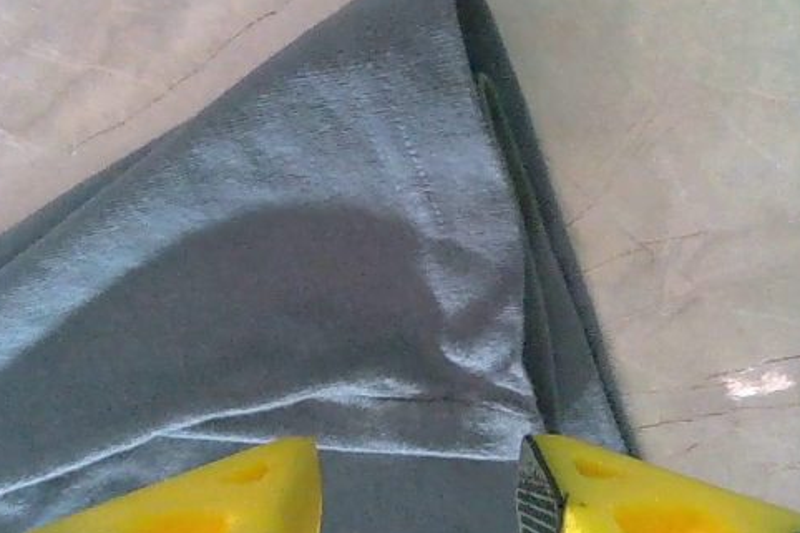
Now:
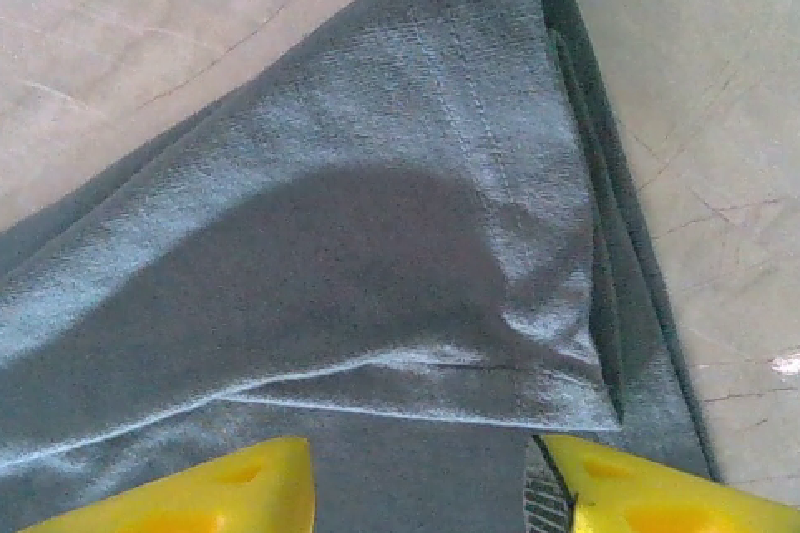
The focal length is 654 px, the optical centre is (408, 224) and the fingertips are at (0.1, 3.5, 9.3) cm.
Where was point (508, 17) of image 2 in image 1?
[434, 63]
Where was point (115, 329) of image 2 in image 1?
[52, 368]
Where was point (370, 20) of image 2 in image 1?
[303, 65]
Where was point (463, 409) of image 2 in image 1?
[405, 441]
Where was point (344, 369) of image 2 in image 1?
[285, 404]
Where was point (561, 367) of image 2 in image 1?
[498, 399]
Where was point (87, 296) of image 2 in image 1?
[22, 335]
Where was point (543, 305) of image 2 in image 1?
[479, 338]
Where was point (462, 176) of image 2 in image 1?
[397, 214]
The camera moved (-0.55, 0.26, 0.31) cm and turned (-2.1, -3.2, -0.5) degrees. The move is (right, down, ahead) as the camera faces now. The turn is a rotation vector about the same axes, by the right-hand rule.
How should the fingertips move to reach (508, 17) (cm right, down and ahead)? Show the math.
Same point in image 1: (434, 63)
Lens distortion: small
With the camera's turn undone = (434, 63) rotated by (2.1, 3.2, 0.5) degrees = (473, 37)
Disparity in x = 473 − 508 = -35 px
Pixels from centre = 473 − 408 = 65 px
Depth = (focal length × move right − pixels from centre × move ahead) / disparity = (654 × (-0.55) − 65 × 0.31) / (-35) = (-359.7 − 20.15) / (-35) = -379.85 / (-35) = 10.9 cm
Right of the camera = (x − centre x) × depth / focal length = (508 − 408) × 10.9 / 654 = 1.7 cm
Down from the camera = (y − centre y) × depth / focal length = (17 − 224) × 10.9 / 654 = -3.5 cm
Offset = (right, down, depth) − fingertips = (1.7, -3.5, 10.9) − (0.1, 3.5, 9.3) = (1.6, -7.0, 1.6) cm
Would the fingertips close on that exact spot? no
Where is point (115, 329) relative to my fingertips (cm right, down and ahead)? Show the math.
Same point in image 1: (52, 368)
Lens distortion: small
With the camera's turn undone = (52, 368) rotated by (2.1, 3.2, 0.5) degrees = (99, 337)
Disparity in x = 99 − 115 = -16 px
Pixels from centre = 99 − 408 = -309 px
Depth = (focal length × move right − pixels from centre × move ahead) / disparity = (654 × (-0.55) − (-309) × 0.31) / (-16) = (-359.7 − (-95.79)) / (-16) = -263.91 / (-16) = 16.5 cm
Right of the camera = (x − centre x) × depth / focal length = (115 − 408) × 16.5 / 654 = -7.4 cm
Down from the camera = (y − centre y) × depth / focal length = (329 − 224) × 16.5 / 654 = 2.6 cm
Offset = (right, down, depth) − fingertips = (-7.4, 2.6, 16.5) − (0.1, 3.5, 9.3) = (-7.5, -0.9, 7.2) cm
Would the fingertips close on that exact spot? no
